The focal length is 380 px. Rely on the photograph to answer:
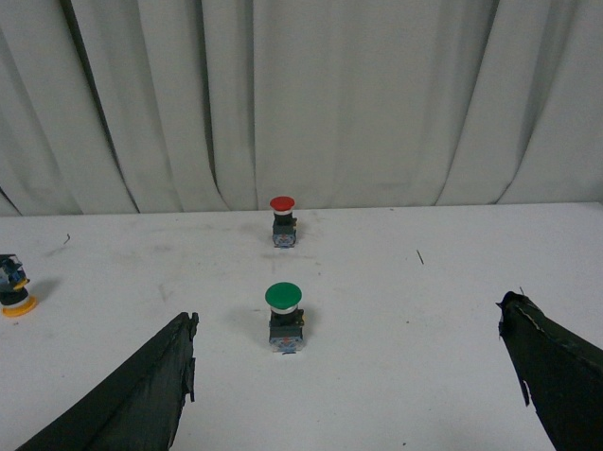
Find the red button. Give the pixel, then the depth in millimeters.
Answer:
(282,219), 583 millimeters

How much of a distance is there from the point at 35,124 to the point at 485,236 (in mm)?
767

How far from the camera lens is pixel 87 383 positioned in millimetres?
394

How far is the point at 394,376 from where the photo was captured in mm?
387

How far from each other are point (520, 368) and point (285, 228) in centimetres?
50.1

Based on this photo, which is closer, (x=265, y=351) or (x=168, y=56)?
(x=265, y=351)

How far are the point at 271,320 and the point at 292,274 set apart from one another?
14.7 cm

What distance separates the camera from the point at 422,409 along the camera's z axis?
1.161ft

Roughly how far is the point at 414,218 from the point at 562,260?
0.23m

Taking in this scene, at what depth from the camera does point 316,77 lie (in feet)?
1.87

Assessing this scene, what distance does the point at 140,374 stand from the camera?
0.246 feet

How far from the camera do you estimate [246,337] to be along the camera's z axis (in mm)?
442

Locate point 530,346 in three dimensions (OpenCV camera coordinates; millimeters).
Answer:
(55, 29, 90)

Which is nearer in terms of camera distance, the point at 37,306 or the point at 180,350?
the point at 180,350

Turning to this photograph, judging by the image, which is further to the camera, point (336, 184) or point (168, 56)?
point (336, 184)

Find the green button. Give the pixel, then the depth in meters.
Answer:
(284, 320), 0.394 meters

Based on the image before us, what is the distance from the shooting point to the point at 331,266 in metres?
0.56

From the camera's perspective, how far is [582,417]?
0.07m

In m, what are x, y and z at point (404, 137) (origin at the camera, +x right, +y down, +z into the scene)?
(0.170, -0.145, 0.622)
